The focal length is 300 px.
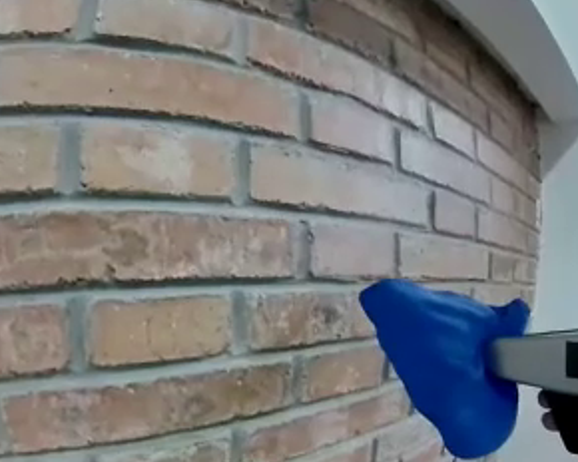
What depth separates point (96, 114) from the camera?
0.18 meters

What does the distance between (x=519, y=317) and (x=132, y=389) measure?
10.65 inches

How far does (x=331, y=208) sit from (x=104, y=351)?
222mm

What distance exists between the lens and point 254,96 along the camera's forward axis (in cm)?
25.1

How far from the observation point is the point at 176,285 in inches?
7.94

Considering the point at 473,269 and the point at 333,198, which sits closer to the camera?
the point at 333,198

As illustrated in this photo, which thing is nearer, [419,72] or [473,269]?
[419,72]

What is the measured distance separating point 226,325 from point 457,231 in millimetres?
344

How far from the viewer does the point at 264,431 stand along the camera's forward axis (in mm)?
225

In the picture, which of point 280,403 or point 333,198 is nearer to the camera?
point 280,403

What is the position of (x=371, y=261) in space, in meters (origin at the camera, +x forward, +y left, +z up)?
(0.307, -0.084, -0.029)

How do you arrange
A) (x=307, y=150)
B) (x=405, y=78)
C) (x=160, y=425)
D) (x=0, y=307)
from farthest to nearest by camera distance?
(x=405, y=78) > (x=307, y=150) > (x=160, y=425) > (x=0, y=307)

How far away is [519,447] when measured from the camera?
0.55m

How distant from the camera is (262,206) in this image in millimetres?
245

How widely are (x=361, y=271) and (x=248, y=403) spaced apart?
167mm

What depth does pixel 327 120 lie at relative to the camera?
11.39 inches

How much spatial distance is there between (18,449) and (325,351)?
0.884 ft

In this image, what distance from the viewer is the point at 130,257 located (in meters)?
0.19

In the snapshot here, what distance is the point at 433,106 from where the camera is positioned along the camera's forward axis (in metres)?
0.39

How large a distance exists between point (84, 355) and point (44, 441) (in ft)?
0.24

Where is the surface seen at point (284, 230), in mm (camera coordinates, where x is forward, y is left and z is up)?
(254, 4, 1)

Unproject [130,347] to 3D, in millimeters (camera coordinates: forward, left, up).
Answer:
(178, 109, -76)

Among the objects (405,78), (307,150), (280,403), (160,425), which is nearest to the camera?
(160,425)
